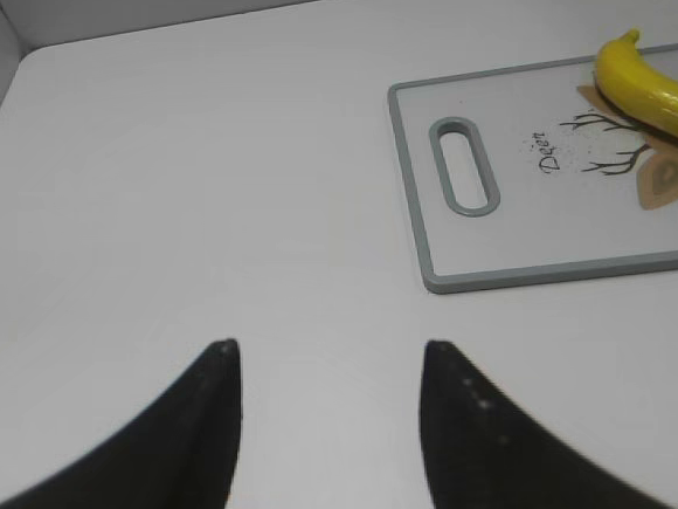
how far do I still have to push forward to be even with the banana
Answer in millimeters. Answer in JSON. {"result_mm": 328}
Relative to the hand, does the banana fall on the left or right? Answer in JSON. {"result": "right"}
